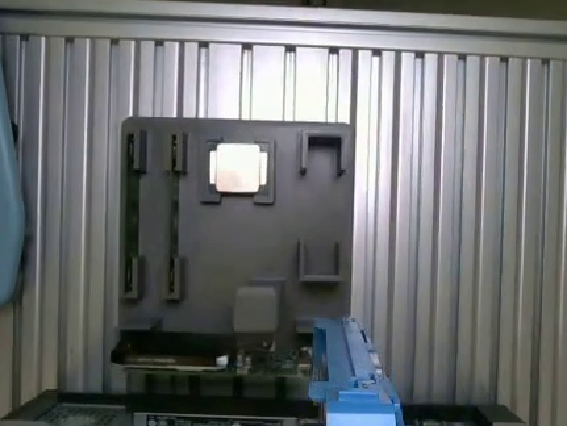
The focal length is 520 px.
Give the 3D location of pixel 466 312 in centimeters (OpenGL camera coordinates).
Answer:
(16.8, -9.1, -46.2)

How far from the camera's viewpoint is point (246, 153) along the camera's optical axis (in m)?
0.46

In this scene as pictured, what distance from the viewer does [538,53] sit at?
0.47m

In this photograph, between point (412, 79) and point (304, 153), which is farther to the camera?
point (412, 79)

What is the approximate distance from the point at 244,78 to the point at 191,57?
5.0 cm

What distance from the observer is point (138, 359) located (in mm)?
392

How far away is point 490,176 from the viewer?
469mm

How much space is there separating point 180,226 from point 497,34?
0.34 meters

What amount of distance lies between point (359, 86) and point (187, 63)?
157mm

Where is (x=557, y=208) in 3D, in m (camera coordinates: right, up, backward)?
(0.256, 0.005, -0.467)

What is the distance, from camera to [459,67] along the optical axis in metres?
0.48

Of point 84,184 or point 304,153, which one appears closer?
point 304,153

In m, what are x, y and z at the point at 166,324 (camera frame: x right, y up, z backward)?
(-0.103, -0.098, -0.459)

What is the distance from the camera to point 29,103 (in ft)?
1.57

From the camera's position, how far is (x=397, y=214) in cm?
46.9

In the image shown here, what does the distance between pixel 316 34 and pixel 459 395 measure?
1.169 feet

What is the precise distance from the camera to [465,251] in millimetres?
465

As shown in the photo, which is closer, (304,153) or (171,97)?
(304,153)

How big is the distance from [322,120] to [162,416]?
0.979 feet

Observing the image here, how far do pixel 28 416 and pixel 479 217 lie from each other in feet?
1.38

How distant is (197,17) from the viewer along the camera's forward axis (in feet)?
1.58
